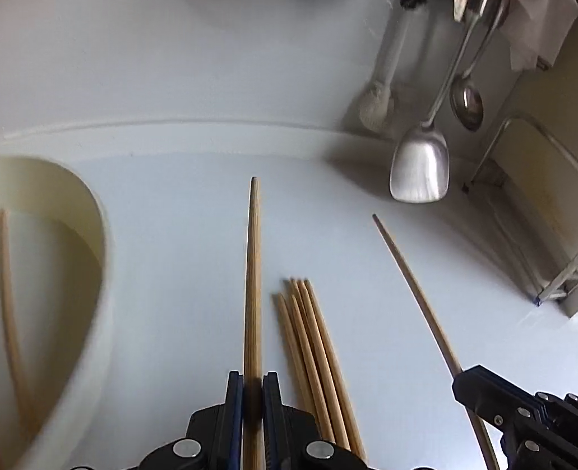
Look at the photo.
From this vantage point, how far off is the white round basin located at column 83, row 369? Roughly is fine.
~0.12m
Could you estimate how far pixel column 437, row 61 is from the camera? Roughly is fine.
~0.37m
how far away is pixel column 449, row 449 from the camera in this shot
Roughly is fine.
~0.20m
How far apart, point to point, are pixel column 2, row 370 and the white round basin located at column 83, row 369? Roughly is fine.
~0.10m
Is pixel column 415, row 412 in front of pixel column 448, row 250, as seen from the camera?
yes
Straight-line distance, pixel column 199, row 359 to pixel column 63, row 299? Roughly is fine.
~0.11m
distance camera pixel column 2, row 370
Roughly is fine.
~0.15m
